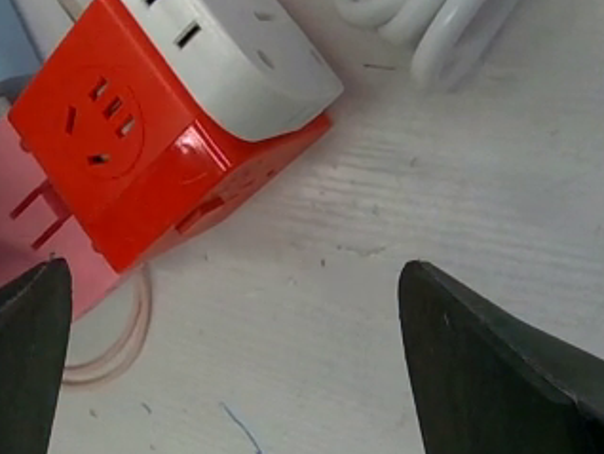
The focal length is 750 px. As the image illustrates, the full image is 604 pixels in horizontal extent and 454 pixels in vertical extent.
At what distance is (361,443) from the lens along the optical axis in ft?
0.851

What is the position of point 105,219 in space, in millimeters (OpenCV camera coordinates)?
(-55, -2, 204)

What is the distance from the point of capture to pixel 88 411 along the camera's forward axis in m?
0.318

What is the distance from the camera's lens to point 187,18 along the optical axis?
162 mm

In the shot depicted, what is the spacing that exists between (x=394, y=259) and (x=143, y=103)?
0.093m

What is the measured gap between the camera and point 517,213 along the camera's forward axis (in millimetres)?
214

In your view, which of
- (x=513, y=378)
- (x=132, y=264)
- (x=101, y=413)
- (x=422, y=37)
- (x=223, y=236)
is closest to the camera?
(x=513, y=378)

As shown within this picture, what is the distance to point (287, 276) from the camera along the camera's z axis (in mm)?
253

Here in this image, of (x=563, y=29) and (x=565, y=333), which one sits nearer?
(x=563, y=29)

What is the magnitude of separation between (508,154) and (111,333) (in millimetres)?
171

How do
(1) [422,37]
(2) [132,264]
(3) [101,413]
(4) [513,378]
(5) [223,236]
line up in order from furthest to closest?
(3) [101,413] → (5) [223,236] → (2) [132,264] → (1) [422,37] → (4) [513,378]

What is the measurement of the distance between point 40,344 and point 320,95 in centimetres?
9.2

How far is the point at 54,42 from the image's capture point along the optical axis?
0.885 ft

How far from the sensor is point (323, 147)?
23.4 centimetres

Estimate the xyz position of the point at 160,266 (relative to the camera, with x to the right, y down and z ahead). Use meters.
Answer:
(-0.053, 0.015, 0.277)

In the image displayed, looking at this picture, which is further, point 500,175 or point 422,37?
point 500,175

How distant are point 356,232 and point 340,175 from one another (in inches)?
0.74

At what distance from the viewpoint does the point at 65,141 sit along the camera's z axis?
0.203 m

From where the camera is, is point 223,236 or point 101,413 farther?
point 101,413

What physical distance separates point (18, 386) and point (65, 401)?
223 mm

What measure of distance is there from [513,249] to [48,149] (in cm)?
13.5

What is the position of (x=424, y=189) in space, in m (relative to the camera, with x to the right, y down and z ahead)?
(0.036, -0.011, 0.224)

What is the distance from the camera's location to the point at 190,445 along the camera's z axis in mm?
296
